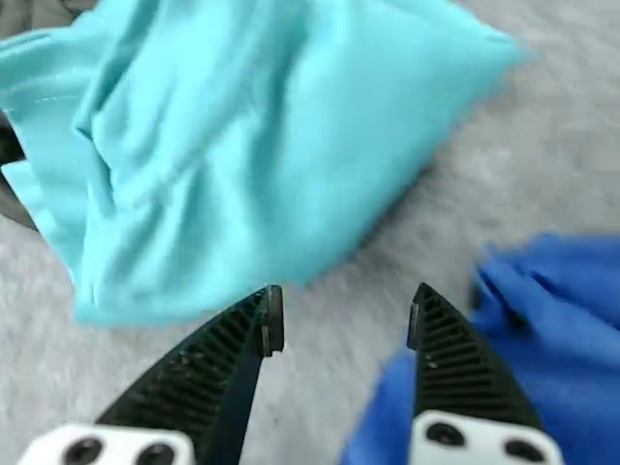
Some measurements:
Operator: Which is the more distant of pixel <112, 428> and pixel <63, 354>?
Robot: pixel <63, 354>
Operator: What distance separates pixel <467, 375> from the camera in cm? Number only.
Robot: 9
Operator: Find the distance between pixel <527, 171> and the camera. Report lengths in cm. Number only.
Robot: 18
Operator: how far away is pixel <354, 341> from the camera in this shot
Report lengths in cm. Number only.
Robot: 18
